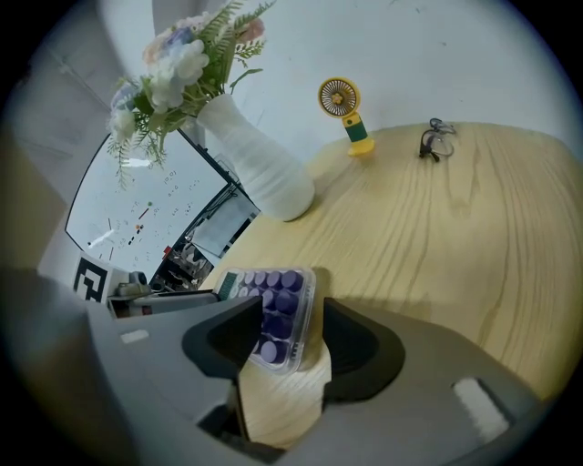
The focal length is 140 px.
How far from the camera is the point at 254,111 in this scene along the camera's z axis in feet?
1.47

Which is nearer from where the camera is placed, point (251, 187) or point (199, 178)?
point (251, 187)

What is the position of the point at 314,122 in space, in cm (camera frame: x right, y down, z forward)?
(6.4, -32.9, 35.3)

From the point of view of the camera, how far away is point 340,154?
0.28 metres

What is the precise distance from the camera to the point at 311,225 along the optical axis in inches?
7.34

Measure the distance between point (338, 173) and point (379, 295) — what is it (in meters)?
0.21

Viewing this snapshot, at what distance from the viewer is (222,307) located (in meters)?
0.07

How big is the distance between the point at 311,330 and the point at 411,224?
0.417 feet

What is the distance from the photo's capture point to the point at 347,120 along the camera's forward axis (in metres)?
0.21

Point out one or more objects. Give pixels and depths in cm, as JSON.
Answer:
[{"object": "small yellow fan", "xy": [344, 107], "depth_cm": 18.7}]

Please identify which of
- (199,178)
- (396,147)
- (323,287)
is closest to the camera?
(323,287)

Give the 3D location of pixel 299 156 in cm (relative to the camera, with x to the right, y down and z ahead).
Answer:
(2.3, -31.0, 53.3)

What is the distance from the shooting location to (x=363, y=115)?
0.25 metres

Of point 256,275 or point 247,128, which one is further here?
point 247,128

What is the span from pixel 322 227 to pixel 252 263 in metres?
0.13

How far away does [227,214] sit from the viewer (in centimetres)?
90.5

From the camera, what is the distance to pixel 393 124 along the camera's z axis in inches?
8.76

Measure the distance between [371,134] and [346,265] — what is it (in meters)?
0.33
